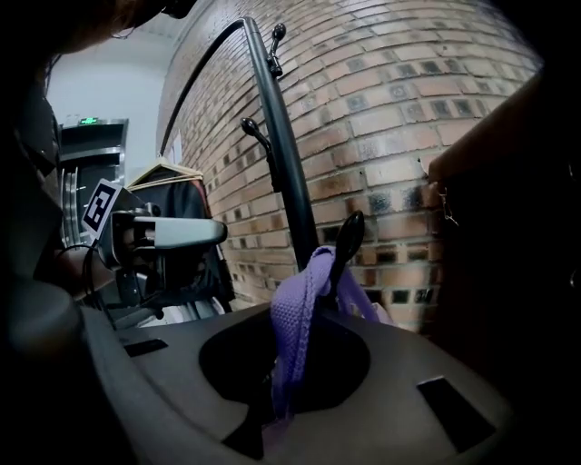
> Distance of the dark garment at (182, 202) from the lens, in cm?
59.2
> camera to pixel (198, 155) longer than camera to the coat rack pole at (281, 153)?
Yes.
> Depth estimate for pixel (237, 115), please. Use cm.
43.6
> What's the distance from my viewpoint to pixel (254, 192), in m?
0.469
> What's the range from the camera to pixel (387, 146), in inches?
9.2
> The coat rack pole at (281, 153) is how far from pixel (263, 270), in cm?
48.9
